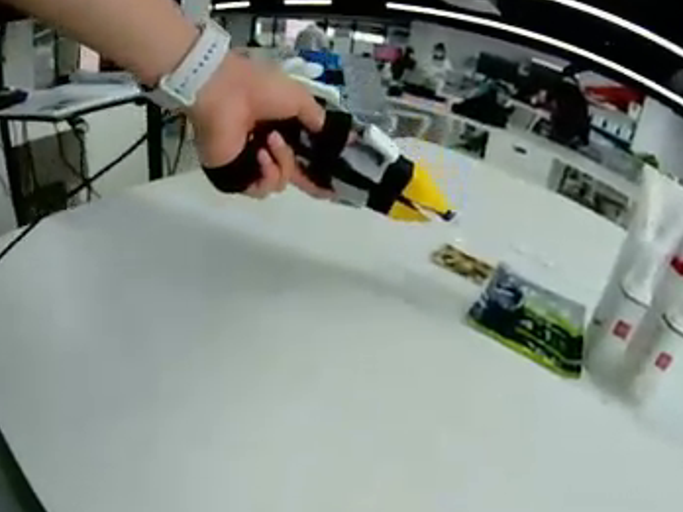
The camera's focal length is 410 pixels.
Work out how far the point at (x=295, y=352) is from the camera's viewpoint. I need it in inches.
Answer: Around 10.7 in.
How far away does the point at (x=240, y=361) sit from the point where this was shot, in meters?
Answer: The camera is 0.254 m from the point at (x=240, y=361).
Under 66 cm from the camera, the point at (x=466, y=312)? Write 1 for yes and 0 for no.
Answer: 1
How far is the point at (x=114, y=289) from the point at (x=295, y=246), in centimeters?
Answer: Just about 17.8 cm.
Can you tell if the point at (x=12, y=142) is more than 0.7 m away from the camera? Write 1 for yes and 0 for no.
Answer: 1
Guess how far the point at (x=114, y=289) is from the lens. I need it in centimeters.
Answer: It's roughly 30.5 cm from the lens.
